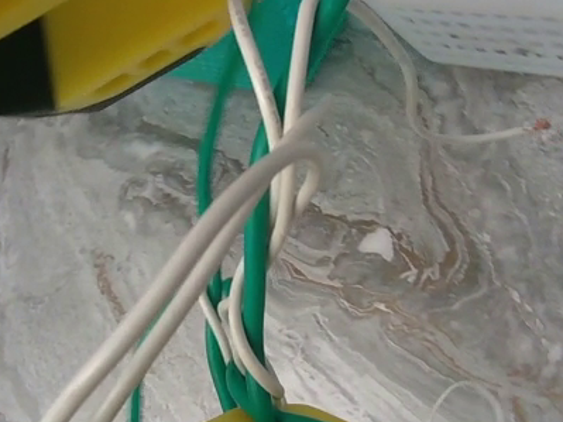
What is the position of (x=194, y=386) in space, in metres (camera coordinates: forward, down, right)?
(0.326, 0.105, -0.053)

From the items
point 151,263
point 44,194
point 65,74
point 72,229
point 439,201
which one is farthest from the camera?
point 44,194

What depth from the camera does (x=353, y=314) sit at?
300 millimetres

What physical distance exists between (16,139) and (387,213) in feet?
1.35

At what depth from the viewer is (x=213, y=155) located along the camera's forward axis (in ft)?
1.31

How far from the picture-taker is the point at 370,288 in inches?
11.90

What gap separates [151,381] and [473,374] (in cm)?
19.4

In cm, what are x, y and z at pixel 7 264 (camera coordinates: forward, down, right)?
(46.8, 4.6, -23.7)

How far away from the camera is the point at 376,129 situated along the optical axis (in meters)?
0.35

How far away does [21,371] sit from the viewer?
0.40 m

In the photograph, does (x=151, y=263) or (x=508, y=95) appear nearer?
(x=508, y=95)

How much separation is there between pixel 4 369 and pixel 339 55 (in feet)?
1.12

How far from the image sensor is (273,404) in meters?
0.08

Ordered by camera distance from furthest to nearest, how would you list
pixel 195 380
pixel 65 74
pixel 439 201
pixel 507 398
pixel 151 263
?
1. pixel 151 263
2. pixel 195 380
3. pixel 439 201
4. pixel 507 398
5. pixel 65 74

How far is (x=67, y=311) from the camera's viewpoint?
0.41m

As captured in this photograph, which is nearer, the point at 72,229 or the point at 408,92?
the point at 408,92

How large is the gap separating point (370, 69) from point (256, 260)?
1.029 feet

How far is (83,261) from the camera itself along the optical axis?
0.42 metres

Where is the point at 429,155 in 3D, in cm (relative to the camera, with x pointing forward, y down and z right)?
(32.2, -3.2, 8.5)

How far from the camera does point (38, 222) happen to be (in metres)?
0.47

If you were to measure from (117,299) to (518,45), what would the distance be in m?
0.30

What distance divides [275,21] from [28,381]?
1.002 ft

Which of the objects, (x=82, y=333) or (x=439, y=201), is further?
(x=82, y=333)
